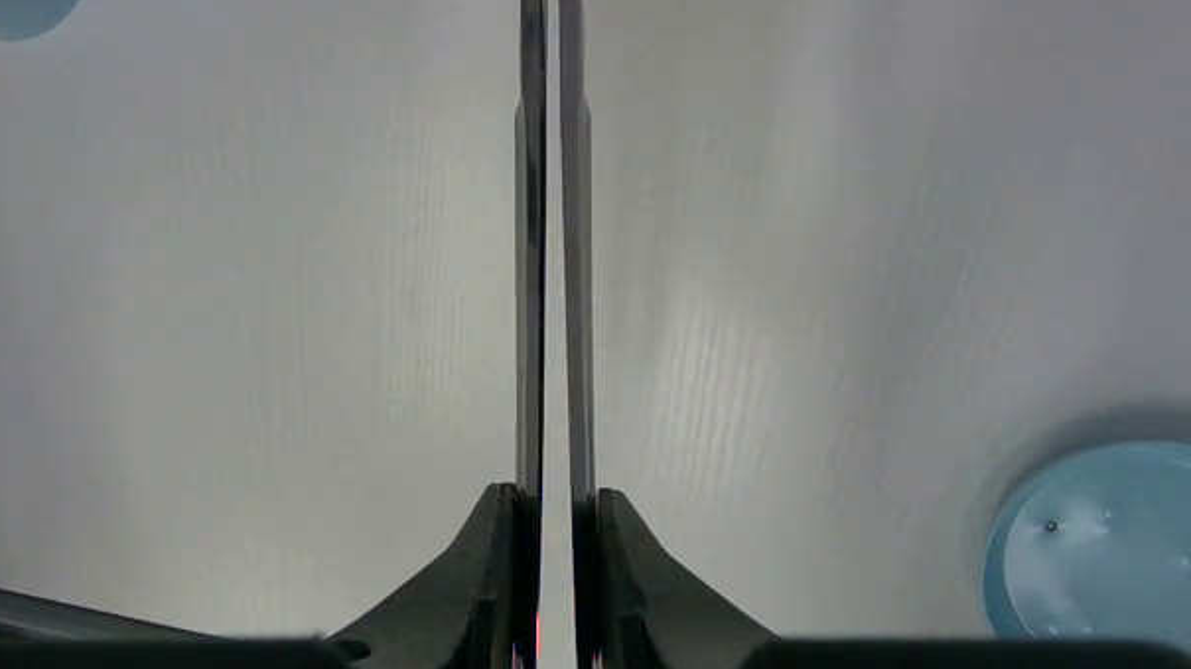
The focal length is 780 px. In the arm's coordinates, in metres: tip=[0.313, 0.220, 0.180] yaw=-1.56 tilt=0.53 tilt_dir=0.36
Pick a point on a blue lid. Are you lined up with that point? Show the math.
Blue lid: at (1087, 559)
Going straight down, the gripper lands at: (647, 293)
Error right in the picture: about 0.183 m
Error up in the picture: about -0.103 m
Picture right, in the arm's axes = (cos(yaw), sin(yaw)) = (cos(-1.56), sin(-1.56)) = (0.011, -1.000)
Picture up, in the arm's axes = (-sin(yaw), cos(yaw)) = (1.000, 0.011)
Move = error right * picture right + error up * picture up = 0.183 * (0.011, -1.000) + (-0.103) * (1.000, 0.011) = (-0.101, -0.184) m
Target = tip + move = (0.313, 0.220) + (-0.101, -0.184) = (0.212, 0.036) m
Length of the move = sqrt((-0.101)^2 + (-0.184)^2) = 0.210 m
Lined up (within 0.02 m)? 0.210 >= 0.02, so no
